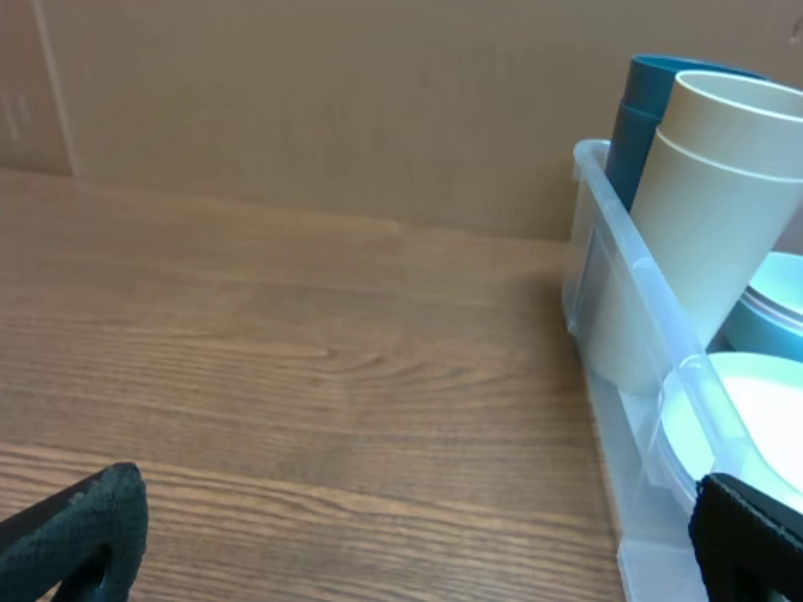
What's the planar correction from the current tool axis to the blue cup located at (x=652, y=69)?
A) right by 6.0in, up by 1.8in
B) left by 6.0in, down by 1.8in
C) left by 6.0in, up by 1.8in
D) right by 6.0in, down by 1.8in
A)
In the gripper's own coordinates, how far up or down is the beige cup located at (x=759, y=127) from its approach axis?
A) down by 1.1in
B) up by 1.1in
B)
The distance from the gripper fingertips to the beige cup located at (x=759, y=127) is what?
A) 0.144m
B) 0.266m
B)
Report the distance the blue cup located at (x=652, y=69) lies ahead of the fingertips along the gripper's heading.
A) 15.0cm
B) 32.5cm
B)
